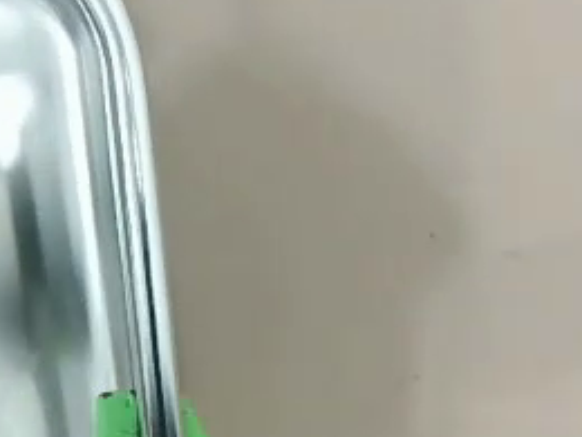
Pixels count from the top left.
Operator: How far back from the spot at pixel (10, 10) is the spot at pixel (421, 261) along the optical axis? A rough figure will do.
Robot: Approximately 31 millimetres.
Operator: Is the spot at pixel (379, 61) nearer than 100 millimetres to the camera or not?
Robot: nope
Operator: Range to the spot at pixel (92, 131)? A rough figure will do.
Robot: Maybe 145 millimetres.
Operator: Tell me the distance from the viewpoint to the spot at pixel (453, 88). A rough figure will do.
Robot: Roughly 163 millimetres.
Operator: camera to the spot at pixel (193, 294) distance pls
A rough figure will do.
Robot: Looks like 161 millimetres.
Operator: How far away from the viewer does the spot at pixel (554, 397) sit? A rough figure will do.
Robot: Close to 185 millimetres.
